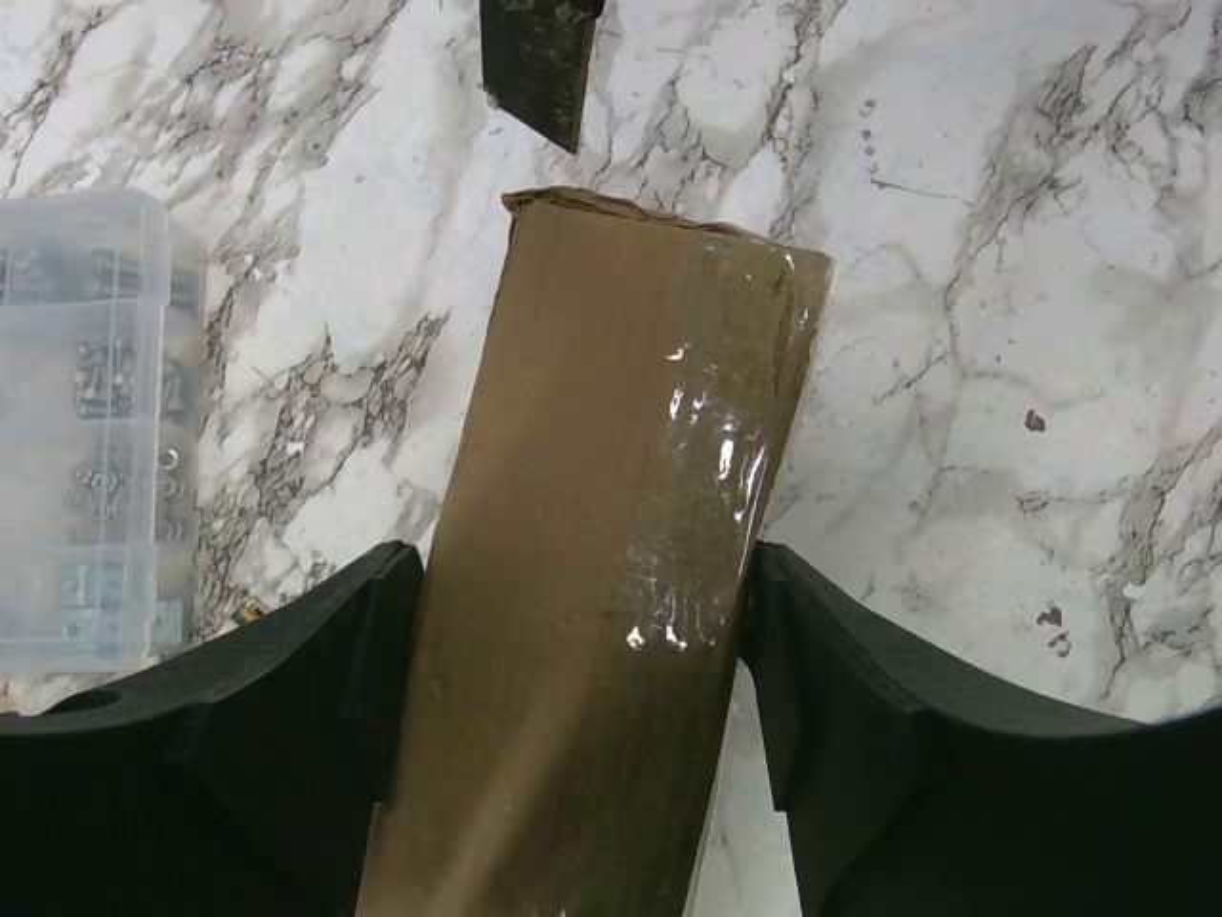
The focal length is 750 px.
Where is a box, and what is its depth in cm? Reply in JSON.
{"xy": [100, 276], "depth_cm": 31.8}
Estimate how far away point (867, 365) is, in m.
0.32
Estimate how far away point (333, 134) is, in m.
0.36
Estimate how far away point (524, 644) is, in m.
0.13
